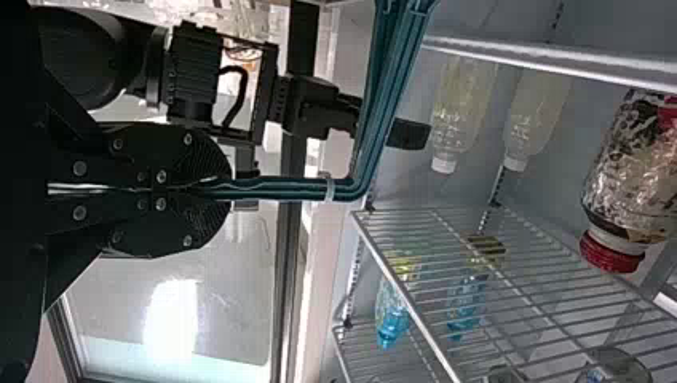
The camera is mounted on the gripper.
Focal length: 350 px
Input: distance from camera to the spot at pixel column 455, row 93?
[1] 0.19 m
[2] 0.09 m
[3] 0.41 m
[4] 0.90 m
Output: [3]
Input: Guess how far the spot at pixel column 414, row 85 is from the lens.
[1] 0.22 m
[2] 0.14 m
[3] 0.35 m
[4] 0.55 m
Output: [4]
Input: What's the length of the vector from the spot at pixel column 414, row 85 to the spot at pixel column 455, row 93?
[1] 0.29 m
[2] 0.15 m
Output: [2]
